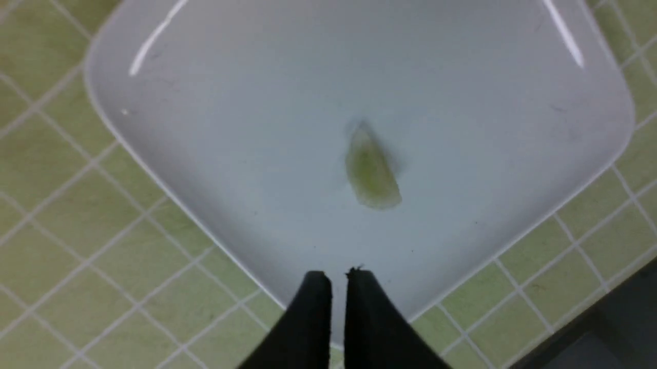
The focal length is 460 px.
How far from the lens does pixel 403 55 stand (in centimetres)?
26.5

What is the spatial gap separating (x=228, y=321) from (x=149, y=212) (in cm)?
8.5

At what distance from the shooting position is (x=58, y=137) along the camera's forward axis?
0.257 m

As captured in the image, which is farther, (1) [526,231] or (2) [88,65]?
(1) [526,231]

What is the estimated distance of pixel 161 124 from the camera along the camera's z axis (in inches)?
9.98

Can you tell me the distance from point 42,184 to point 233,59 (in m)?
0.129

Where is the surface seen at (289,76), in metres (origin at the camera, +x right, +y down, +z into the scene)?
(-0.023, -0.064, 0.260)

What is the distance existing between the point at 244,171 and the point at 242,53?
6.6 centimetres

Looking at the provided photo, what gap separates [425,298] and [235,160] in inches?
5.73

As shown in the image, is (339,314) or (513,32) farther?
(339,314)

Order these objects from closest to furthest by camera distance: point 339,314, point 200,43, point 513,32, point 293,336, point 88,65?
point 293,336 < point 88,65 < point 200,43 < point 513,32 < point 339,314

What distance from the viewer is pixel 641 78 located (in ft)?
0.954

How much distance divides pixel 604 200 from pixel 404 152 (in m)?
0.142

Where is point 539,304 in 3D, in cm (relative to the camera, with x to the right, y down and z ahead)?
(14.3, 7.8, 31.9)

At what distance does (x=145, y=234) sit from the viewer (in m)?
0.274

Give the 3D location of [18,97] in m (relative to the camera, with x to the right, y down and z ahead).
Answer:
(-0.168, -0.050, 0.250)

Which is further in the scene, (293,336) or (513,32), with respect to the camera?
(513,32)

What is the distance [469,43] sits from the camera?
268 millimetres

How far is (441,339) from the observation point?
0.316 m

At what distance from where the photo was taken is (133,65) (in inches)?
9.45

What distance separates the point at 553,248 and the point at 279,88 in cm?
20.9

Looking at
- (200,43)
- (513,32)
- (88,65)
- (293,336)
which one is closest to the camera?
(293,336)

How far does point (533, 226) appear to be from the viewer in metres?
0.283
